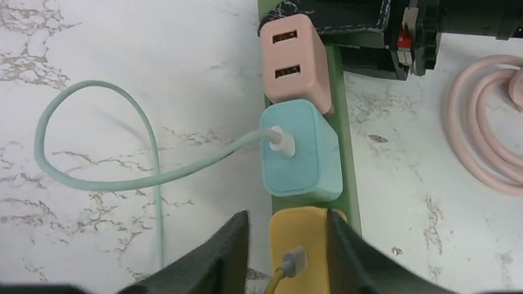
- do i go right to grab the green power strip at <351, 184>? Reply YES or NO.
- YES
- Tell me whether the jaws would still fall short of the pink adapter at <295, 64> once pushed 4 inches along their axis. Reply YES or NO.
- NO
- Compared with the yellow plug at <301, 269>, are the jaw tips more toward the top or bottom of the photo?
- Top
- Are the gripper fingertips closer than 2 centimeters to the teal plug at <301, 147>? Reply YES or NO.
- NO
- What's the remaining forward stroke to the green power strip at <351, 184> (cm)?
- Approximately 3.9 centimeters
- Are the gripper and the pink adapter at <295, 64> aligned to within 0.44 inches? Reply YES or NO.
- NO
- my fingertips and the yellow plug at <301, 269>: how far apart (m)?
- Approximately 0.021 meters
